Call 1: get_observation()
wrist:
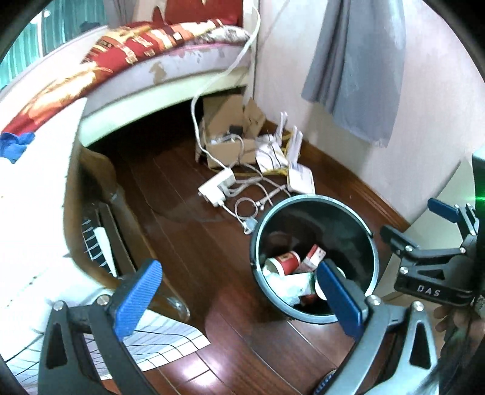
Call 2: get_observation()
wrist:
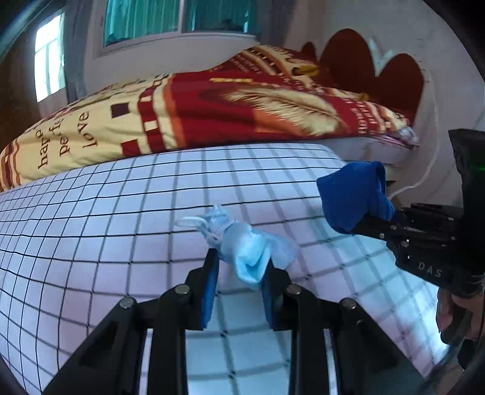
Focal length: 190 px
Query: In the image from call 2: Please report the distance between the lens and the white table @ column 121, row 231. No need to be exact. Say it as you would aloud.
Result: eight inches
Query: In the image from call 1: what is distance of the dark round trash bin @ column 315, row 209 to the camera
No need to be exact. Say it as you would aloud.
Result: fourteen inches
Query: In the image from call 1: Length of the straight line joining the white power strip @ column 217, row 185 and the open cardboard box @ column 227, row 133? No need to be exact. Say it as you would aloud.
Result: fourteen inches
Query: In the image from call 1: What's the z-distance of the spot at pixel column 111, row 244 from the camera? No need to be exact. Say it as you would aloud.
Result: seventeen inches
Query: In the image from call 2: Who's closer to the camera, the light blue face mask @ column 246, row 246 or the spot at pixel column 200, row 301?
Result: the spot at pixel column 200, row 301
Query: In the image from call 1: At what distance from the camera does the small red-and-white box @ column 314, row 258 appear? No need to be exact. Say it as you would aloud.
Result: sixteen inches
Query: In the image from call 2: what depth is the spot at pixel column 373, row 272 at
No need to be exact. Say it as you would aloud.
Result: seven inches
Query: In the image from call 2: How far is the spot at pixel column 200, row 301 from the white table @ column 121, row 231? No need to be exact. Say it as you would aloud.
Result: seven inches
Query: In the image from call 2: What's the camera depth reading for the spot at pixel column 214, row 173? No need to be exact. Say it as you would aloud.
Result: twelve inches
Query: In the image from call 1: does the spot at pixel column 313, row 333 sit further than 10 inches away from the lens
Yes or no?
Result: yes
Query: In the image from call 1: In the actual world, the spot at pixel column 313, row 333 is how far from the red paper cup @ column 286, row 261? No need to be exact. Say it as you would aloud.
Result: nine inches
